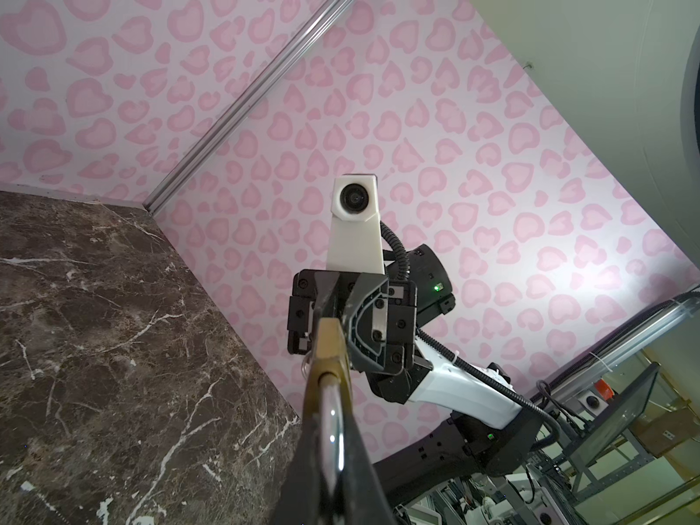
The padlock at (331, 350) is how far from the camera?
Roughly 10.0 cm.
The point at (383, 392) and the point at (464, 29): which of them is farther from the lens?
Farther: the point at (464, 29)
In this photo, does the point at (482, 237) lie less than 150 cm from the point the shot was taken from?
Yep
